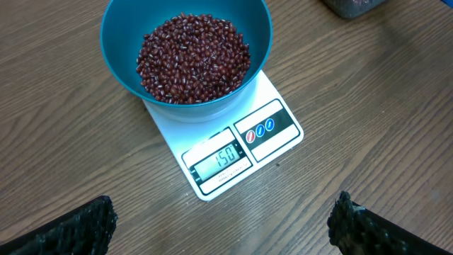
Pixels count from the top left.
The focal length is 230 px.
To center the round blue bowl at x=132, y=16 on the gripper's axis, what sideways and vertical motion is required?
106 mm left, then 72 mm up
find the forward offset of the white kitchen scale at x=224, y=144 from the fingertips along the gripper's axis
Roughly 170 mm
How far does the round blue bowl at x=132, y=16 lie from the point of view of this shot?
Roughly 255 mm
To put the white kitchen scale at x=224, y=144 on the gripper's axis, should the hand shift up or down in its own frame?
Down
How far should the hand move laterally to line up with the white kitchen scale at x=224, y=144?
4 mm left
